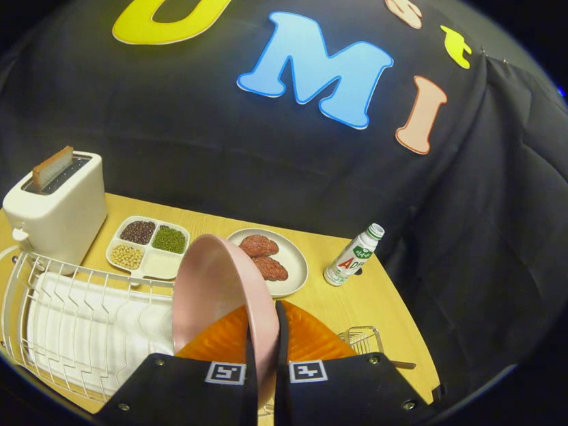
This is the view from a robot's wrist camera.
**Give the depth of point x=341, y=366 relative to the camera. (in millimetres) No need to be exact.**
Depth: 62 millimeters.

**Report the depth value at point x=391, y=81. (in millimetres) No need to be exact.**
Estimated at 457 millimeters.

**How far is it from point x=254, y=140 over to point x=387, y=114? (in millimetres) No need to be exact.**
Somewhere around 380 millimeters.

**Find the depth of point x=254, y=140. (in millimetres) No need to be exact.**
It's 506 millimeters away.

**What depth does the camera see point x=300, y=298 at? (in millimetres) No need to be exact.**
I'd estimate 452 millimeters.

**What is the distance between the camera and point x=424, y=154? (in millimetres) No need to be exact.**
Maybe 630 millimeters.

